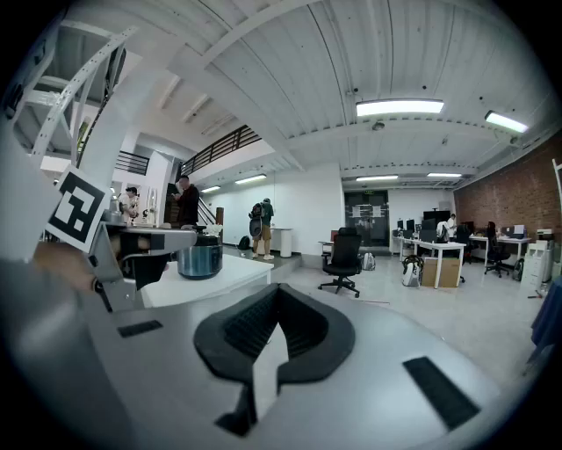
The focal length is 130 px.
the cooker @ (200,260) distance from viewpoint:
0.597 meters.
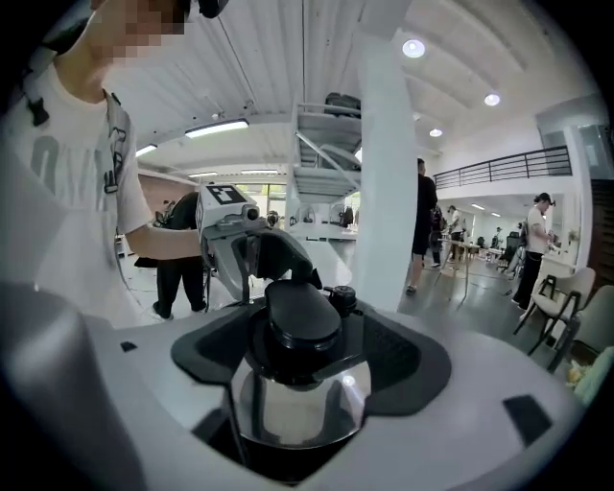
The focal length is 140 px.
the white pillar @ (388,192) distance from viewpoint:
0.631 meters.
